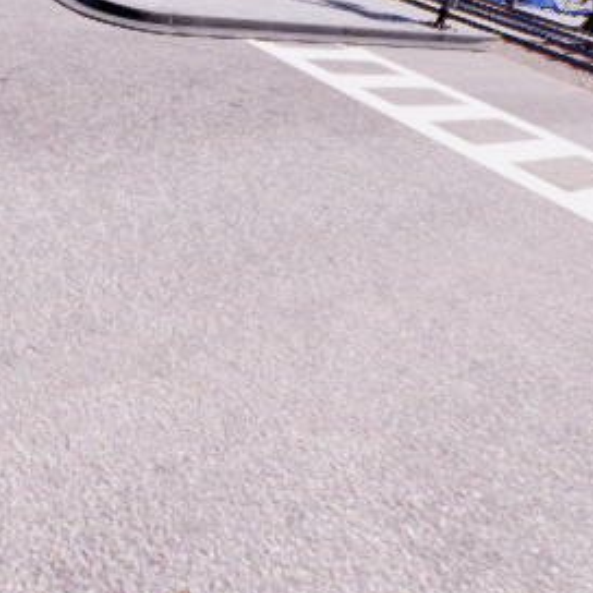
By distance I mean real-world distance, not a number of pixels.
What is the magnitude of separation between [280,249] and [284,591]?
2.95 m

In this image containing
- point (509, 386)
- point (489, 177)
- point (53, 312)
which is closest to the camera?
point (53, 312)

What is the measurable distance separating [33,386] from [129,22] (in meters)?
8.48

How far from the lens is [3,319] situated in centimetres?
406

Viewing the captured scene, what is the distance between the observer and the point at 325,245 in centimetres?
596

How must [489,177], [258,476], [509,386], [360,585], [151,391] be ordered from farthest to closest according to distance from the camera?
[489,177], [509,386], [151,391], [258,476], [360,585]

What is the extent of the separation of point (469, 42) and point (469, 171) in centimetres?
963

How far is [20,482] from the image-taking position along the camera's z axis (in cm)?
323

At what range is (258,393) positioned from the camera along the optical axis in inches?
165

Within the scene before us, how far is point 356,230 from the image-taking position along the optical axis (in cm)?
637

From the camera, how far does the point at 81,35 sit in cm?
946

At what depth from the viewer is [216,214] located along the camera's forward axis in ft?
19.3

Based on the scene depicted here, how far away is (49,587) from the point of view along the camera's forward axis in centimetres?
290

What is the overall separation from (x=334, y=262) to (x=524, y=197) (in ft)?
11.6

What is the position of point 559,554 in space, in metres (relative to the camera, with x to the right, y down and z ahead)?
(1.26, 1.22, 3.86)

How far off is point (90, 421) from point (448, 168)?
6.01m

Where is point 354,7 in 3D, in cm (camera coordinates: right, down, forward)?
(141, -705, 1628)

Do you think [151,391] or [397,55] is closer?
[151,391]

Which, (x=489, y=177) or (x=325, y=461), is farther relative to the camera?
(x=489, y=177)

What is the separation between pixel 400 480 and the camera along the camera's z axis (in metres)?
3.95

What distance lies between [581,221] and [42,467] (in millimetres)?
6621

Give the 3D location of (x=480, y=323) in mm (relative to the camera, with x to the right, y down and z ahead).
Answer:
(1362, 159, 5558)

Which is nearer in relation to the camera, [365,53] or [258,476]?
[258,476]
